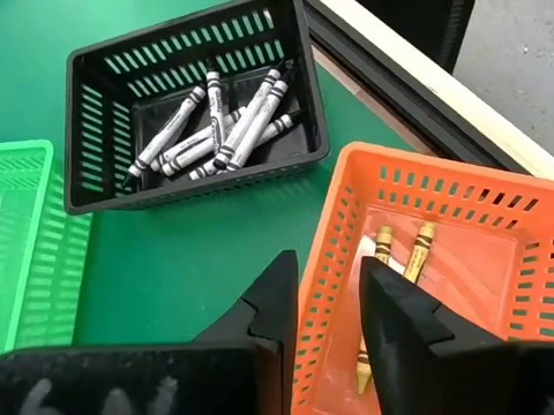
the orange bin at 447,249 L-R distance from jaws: right: 7.5 cm
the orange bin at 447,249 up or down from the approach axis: down
